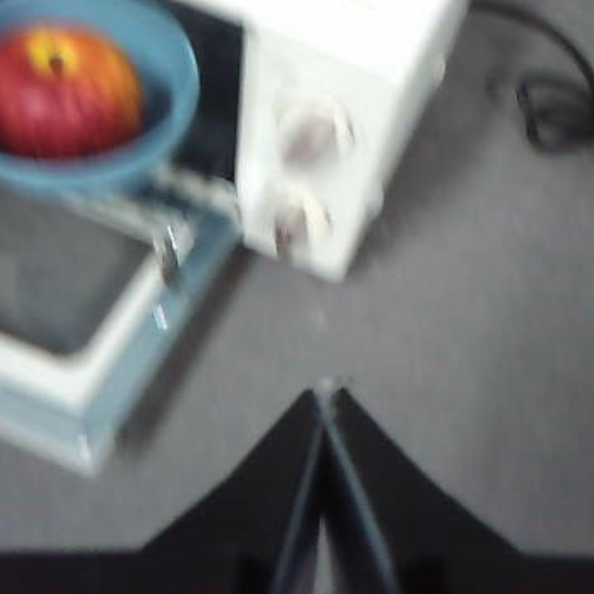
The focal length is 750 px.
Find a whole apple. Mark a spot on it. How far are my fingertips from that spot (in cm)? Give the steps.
Where the fingertips would meet: pixel (327, 407), depth ≈ 13.4 cm
Whole apple: pixel (59, 91), depth ≈ 33.2 cm
Forward = object depth − fingertip depth = 33.2 − 13.4 = 19.8 cm
Right of the fingertips ≈ -11.8 cm
Down from the fingertips ≈ -10.1 cm
Distance = √(forward² + right² + down²) = √(19.8² + (-11.8)² + (-10.1)²) = 25.2 cm
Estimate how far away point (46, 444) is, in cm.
36.8
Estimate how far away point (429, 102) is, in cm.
56.8
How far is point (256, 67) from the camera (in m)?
0.321
